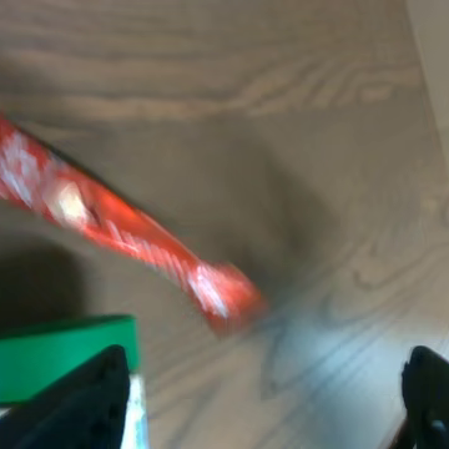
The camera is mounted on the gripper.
**I need the offset from my fingertips to the red wrapper located at x=9, y=167 along my own left/right, up/down and forward/back axes.**
5.0 inches to the left, 0.4 inches up and 4.9 inches forward to get there.

